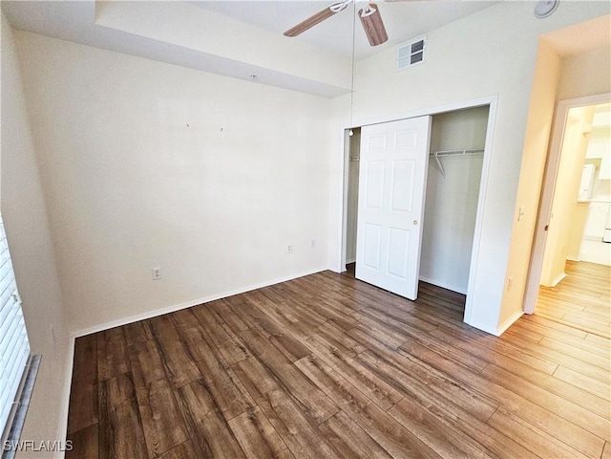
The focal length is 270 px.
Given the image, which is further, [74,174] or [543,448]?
[74,174]

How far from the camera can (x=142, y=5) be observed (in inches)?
82.5

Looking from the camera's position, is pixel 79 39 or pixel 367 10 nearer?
pixel 367 10

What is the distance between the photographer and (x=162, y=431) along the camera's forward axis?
1610 millimetres

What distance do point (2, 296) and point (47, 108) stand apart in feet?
6.19

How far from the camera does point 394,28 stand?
2648mm

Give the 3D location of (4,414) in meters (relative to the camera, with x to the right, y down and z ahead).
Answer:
(-1.00, 0.62, 0.92)

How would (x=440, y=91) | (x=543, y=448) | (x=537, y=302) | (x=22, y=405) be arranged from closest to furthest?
(x=22, y=405) → (x=543, y=448) → (x=440, y=91) → (x=537, y=302)

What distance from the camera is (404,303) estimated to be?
10.4ft

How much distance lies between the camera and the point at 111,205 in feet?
8.27

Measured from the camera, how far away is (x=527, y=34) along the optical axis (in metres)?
2.14

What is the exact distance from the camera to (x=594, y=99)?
2373 mm

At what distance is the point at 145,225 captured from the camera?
2.72 metres

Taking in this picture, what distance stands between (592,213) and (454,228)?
5.41m

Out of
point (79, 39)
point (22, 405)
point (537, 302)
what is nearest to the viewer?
point (22, 405)

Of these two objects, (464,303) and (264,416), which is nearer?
(264,416)

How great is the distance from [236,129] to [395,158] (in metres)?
1.87

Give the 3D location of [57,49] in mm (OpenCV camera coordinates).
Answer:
(-1952, -1418, 2164)

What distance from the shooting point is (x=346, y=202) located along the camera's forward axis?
13.1 feet

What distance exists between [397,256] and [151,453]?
9.30ft

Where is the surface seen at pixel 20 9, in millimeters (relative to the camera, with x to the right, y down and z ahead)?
(-1830, -1413, 1764)

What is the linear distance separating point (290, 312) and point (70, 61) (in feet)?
9.69

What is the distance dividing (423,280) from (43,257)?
3.98 metres
